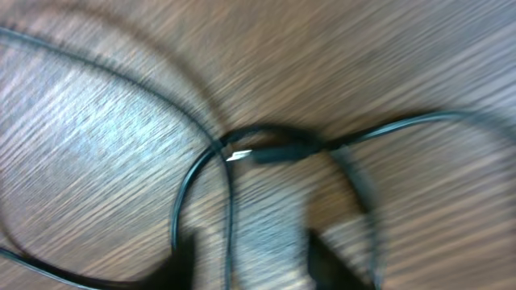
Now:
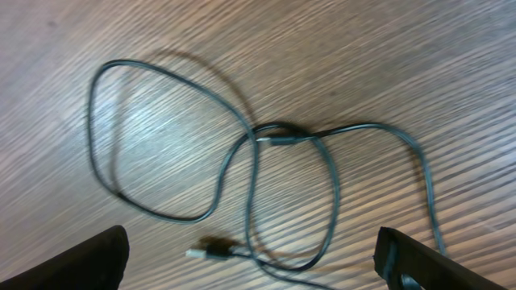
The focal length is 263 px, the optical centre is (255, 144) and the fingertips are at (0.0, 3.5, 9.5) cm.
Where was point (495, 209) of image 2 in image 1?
out of view
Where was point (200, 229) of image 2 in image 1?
out of view
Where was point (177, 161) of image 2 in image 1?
[102, 199]
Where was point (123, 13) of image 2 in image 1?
out of view
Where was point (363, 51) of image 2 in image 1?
out of view
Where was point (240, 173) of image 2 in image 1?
[208, 213]
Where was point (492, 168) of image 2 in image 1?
out of view
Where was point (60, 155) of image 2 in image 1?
out of view
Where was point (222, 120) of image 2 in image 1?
[165, 126]
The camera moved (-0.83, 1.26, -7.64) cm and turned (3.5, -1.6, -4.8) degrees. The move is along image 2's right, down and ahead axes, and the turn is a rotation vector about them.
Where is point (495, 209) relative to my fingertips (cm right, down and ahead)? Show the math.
Match in image 1: out of view, so can't triangulate
Depth ≈ 15.8 cm
Right of the camera ≈ 14.6 cm
Down from the camera ≈ 4.0 cm
From the fingertips = (right, down, depth) - fingertips = (14.6, 4.0, 15.8) - (0.0, 3.5, 9.5) = (14.6, 0.5, 6.3) cm
Between the fingers? no
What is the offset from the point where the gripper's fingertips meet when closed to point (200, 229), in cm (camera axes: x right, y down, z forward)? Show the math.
Match in image 1: out of view, so can't triangulate
Depth ≈ 19.7 cm
Right of the camera ≈ -4.2 cm
Down from the camera ≈ 6.5 cm
From the fingertips = (right, down, depth) - fingertips = (-4.2, 6.5, 19.7) - (0.0, 3.5, 9.5) = (-4.2, 3.0, 10.2) cm
Between the fingers? no
